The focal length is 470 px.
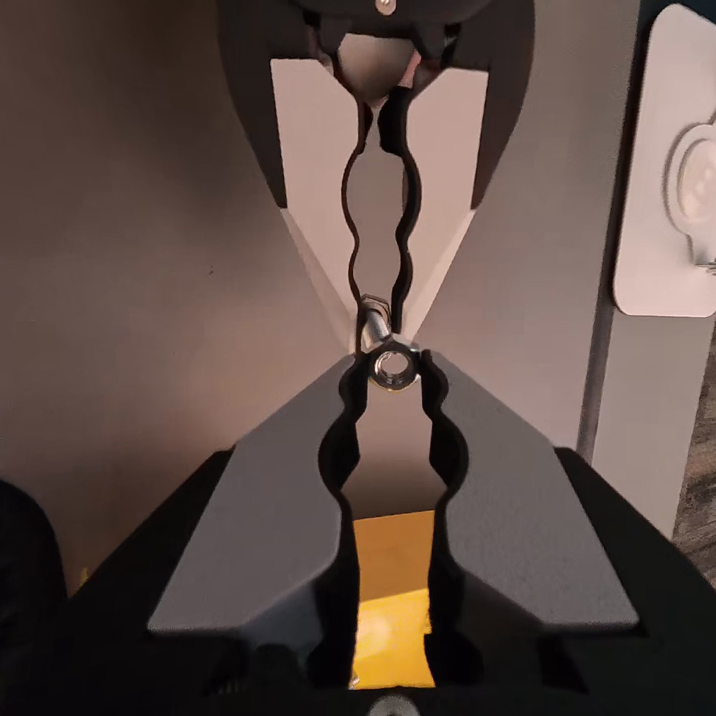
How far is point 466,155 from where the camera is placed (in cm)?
15.9

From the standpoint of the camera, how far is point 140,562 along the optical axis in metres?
0.074

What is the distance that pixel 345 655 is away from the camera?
269mm

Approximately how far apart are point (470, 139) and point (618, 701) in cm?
15.5

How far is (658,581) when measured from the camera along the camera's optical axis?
6.3 cm

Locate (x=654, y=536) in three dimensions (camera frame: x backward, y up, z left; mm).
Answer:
(-69, -29, -48)

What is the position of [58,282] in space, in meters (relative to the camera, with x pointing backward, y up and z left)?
(-0.228, 0.031, 0.130)

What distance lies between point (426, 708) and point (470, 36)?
6.59 inches

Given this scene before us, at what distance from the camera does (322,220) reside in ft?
0.544

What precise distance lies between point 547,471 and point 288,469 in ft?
0.161

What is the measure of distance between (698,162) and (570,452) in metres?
0.412

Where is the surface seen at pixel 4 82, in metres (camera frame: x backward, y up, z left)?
(-0.213, 0.107, 0.137)

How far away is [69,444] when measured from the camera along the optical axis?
0.238 m

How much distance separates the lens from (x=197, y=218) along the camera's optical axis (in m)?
0.247

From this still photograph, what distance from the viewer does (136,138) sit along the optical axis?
23.3 cm

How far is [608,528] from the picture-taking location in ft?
0.235
